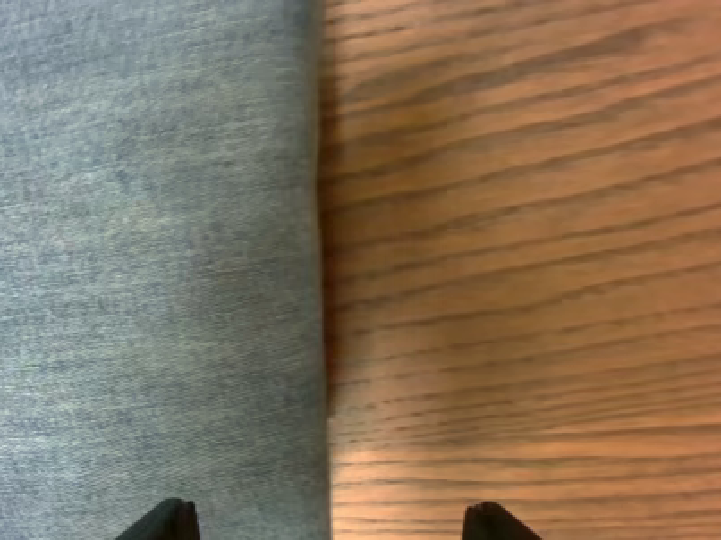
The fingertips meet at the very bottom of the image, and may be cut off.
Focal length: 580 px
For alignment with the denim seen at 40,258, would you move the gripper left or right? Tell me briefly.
Confirmed: left.
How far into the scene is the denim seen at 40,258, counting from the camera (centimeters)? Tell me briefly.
The denim seen at 40,258 sits about 16.8 cm away.
